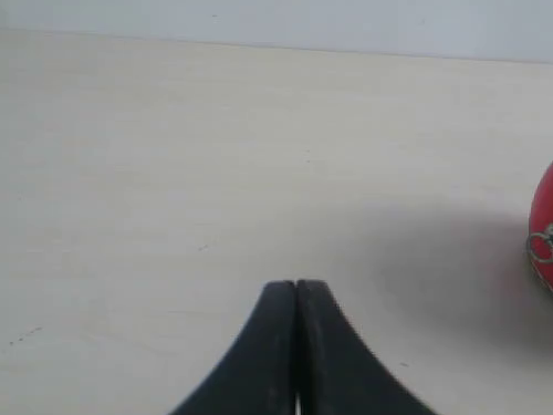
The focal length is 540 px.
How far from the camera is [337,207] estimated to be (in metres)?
0.41

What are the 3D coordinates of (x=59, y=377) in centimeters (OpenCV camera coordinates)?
(-11.2, 8.7, 29.2)

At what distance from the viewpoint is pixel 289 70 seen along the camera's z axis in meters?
0.60

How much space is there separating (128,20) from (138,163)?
275 millimetres

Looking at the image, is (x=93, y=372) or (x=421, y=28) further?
(x=421, y=28)

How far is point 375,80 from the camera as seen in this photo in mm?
597

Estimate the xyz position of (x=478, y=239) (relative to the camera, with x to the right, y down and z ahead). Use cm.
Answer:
(14.7, 2.3, 39.7)

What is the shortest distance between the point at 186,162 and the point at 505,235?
255mm

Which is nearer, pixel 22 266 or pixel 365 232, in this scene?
pixel 22 266

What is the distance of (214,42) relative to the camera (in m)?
0.65

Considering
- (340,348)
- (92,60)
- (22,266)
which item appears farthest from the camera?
(92,60)

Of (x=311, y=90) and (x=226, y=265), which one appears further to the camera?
(x=311, y=90)

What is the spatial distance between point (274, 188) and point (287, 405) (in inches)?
14.04

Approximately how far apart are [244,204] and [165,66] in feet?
0.81

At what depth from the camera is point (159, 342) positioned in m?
0.31

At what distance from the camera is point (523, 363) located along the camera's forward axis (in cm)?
31.6

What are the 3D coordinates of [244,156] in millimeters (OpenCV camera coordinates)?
(-27, -43, 461)

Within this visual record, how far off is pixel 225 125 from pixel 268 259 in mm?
175

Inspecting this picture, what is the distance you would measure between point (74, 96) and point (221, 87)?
0.462ft

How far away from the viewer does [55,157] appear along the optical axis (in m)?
0.44

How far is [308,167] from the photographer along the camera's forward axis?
45.4 cm

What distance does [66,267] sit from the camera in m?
0.35

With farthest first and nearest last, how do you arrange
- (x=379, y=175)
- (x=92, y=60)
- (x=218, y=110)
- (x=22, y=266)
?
(x=92, y=60) → (x=218, y=110) → (x=379, y=175) → (x=22, y=266)
